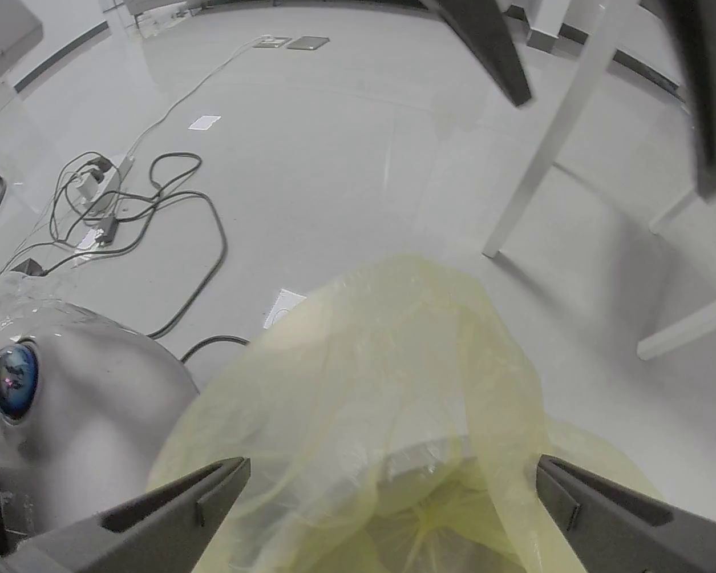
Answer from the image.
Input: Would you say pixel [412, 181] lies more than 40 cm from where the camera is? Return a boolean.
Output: True
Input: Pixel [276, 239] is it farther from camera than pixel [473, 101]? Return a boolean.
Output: False
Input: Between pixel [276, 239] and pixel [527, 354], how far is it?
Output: 43.0 cm.
